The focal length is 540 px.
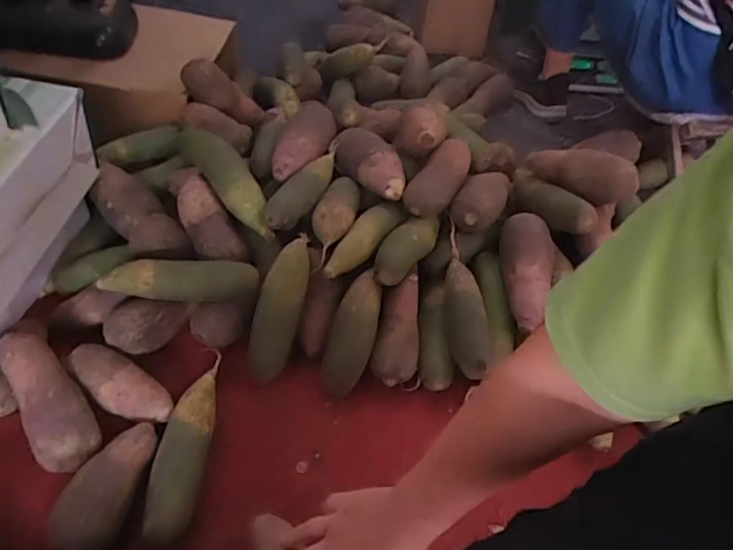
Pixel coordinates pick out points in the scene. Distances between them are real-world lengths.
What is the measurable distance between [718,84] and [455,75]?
59.8 cm

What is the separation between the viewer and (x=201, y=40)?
3.883ft

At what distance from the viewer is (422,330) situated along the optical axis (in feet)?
2.486

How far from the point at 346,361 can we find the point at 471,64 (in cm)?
94.5

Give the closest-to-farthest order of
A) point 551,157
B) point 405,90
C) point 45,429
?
1. point 45,429
2. point 551,157
3. point 405,90

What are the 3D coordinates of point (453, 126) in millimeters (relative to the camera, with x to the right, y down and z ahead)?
(145, -247, 896)

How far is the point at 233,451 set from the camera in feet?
2.225

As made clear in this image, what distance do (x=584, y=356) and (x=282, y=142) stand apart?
653 millimetres

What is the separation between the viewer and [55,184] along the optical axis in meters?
0.682

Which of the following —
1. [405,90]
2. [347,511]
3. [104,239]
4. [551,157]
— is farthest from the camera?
[405,90]

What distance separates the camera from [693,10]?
34.59 inches

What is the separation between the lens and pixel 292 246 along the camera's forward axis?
29.99 inches

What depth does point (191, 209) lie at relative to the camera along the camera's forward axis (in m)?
0.762

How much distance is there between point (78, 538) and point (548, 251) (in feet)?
2.206

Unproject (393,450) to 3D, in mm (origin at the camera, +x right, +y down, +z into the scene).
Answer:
(35, 230, 704)

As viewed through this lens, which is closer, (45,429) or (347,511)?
(347,511)

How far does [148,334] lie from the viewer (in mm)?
720

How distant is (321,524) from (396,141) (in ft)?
2.349

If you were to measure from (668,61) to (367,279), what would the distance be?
0.677 m

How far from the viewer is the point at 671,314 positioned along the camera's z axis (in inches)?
10.09

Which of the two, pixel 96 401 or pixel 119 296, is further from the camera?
pixel 119 296

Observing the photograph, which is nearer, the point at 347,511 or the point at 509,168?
the point at 347,511

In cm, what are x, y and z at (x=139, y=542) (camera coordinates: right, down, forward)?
(-23.9, 28.2, 56.6)
